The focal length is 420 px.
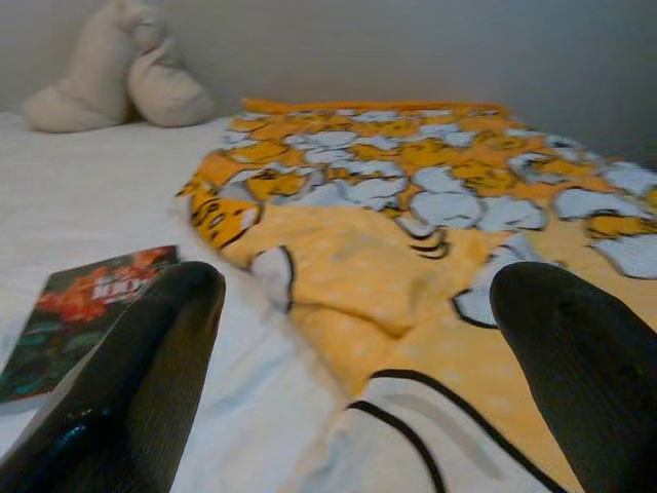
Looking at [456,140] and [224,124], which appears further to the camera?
[224,124]

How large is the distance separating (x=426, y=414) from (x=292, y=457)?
0.094m

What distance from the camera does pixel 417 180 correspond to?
0.687 metres

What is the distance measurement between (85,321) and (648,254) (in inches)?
23.19

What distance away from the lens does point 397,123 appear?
40.73 inches

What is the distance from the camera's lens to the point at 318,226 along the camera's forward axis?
448mm

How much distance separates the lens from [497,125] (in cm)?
99.0

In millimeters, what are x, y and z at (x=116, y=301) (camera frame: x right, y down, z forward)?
(-206, 56, 404)

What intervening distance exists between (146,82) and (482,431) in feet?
3.751

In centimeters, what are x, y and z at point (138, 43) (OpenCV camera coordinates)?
(-48.9, -51.9, 106.7)

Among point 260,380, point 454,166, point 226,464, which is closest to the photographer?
point 226,464

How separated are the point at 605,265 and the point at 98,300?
1.729ft

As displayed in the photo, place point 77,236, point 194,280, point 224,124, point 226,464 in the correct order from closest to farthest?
1. point 194,280
2. point 226,464
3. point 77,236
4. point 224,124

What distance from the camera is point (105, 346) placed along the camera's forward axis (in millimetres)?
65

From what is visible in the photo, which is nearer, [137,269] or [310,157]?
[137,269]

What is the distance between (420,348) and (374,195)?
0.377 meters

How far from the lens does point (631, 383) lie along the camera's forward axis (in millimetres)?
61

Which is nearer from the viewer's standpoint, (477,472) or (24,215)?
(477,472)

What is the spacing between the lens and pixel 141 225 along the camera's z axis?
572 mm

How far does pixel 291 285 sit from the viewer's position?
1.225 ft

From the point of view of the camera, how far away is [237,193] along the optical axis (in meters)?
0.636

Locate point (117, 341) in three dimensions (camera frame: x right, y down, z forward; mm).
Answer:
(-33, 15, 65)

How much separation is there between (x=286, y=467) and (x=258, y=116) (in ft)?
3.335
